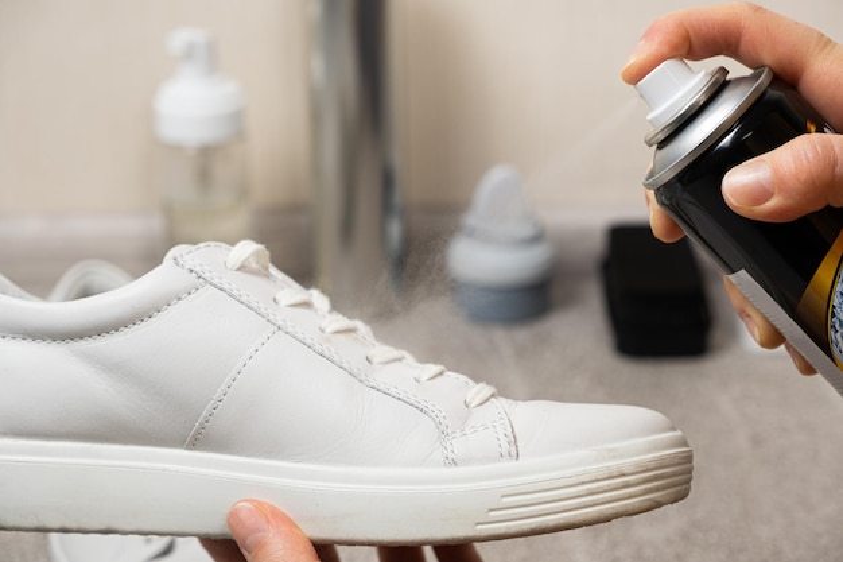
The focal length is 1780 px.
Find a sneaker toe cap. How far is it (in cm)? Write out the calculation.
Location: (582, 426)
Endpoints: (513, 429), (672, 425)
Size in the image = √((672 - 513)² + (429 - 425)²) = 159 px
True size ≈ 6.6 cm
Distance from the camera = focal length × true size / size in the image = 1780 × 6.6 / 159 = 73.9 cm
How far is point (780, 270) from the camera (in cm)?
71.1
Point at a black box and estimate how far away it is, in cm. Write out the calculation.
Location: (655, 294)
Endpoints: (625, 225), (680, 355)
Size in the image = √((680 - 625)² + (355 - 225)²) = 141 px
True size ≈ 8.9 cm
Distance from the camera = focal length × true size / size in the image = 1780 × 8.9 / 141 = 112.4 cm
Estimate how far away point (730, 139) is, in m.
0.692
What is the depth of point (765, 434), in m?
1.020
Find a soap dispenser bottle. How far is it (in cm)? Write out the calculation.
Location: (201, 147)
Endpoints: (190, 28), (212, 239)
Size in the image = √((212 - 190)² + (239 - 28)²) = 212 px
True size ≈ 13.8 cm
Distance from the camera = focal length × true size / size in the image = 1780 × 13.8 / 212 = 115.9 cm
